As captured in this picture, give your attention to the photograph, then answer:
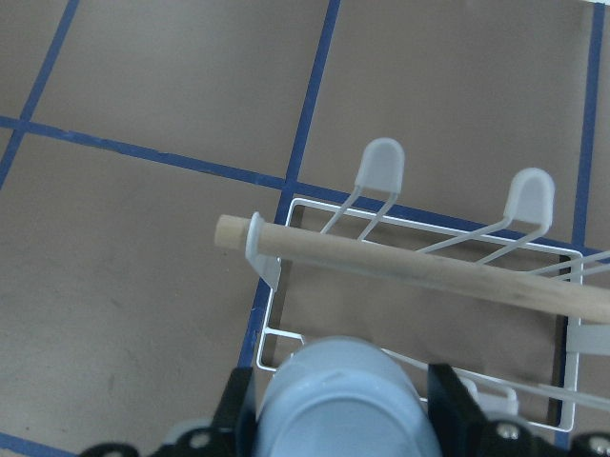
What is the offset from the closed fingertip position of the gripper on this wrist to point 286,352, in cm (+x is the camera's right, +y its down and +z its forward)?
(-2.7, 3.3, 16.8)

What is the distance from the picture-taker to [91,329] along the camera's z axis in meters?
0.335

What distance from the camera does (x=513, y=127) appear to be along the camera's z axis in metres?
0.368

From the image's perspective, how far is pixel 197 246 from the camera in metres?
0.348

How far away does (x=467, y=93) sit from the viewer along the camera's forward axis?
1.231ft

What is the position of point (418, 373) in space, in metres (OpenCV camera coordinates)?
(0.082, 0.105, 0.324)

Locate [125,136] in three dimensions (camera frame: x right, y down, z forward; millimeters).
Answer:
(-152, -78, 371)

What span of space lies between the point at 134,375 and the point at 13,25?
329mm

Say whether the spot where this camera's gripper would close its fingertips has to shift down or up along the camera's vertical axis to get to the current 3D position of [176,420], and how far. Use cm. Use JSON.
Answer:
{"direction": "down", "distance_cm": 8.1}

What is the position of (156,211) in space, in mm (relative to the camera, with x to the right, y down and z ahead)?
(-120, -15, 355)

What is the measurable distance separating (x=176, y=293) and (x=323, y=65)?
227 mm

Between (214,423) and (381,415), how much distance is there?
52mm

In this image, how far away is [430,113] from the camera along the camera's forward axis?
37.2cm

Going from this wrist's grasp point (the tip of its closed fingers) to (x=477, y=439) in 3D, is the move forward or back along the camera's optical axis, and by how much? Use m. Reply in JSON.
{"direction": "back", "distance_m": 0.050}

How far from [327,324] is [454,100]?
215mm

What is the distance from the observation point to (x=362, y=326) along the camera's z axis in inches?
13.10

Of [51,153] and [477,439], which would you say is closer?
[477,439]

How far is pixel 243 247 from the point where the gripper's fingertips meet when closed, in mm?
65

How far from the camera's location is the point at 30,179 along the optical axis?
0.362 metres

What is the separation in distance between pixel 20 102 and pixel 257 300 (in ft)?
0.880

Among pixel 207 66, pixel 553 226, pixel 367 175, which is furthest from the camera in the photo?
pixel 207 66

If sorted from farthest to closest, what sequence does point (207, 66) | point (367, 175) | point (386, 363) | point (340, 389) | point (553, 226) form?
point (207, 66)
point (553, 226)
point (367, 175)
point (386, 363)
point (340, 389)

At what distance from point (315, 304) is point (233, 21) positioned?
0.258m

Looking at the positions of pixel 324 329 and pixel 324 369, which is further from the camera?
pixel 324 329

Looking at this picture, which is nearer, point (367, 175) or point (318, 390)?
point (318, 390)

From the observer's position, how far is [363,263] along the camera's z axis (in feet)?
0.565

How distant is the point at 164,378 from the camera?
12.88 inches
